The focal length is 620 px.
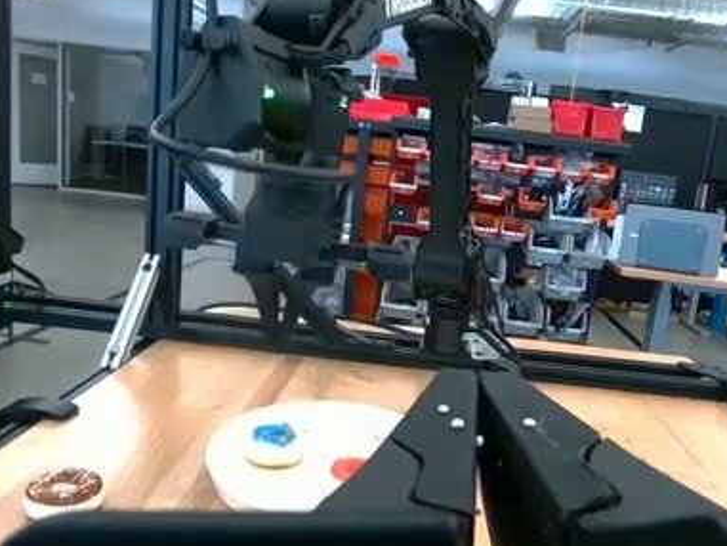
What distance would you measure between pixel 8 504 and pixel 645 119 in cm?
471.2

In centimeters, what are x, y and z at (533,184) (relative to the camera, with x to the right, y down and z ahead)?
(67.4, -35.1, 239.7)

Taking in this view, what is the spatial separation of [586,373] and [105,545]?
78.9cm

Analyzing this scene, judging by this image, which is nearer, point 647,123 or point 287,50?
point 287,50

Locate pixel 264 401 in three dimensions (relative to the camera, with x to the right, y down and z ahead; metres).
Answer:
(-0.099, 0.131, 0.634)

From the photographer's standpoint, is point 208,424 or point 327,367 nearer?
point 208,424

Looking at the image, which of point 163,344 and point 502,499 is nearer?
point 502,499

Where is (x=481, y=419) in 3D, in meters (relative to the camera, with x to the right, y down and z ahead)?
(0.016, 0.020, 0.084)

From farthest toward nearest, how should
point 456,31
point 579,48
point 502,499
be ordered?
point 579,48 → point 456,31 → point 502,499

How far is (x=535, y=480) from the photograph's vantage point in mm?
67

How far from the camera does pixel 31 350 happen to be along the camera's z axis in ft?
9.735

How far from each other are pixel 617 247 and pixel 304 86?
2.162 m

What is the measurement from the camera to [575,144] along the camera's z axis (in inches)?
91.68

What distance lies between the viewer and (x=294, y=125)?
16.12 inches

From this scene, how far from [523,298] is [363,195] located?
0.908m

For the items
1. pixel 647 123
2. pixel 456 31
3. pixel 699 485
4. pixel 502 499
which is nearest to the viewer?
pixel 502 499

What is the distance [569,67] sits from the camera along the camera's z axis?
4787mm

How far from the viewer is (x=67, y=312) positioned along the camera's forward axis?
818 mm

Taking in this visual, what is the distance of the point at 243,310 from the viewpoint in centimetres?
90.7

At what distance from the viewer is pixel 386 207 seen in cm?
276.5

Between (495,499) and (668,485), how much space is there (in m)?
0.030

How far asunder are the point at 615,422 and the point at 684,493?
64.8cm

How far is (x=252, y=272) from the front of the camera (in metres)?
0.452
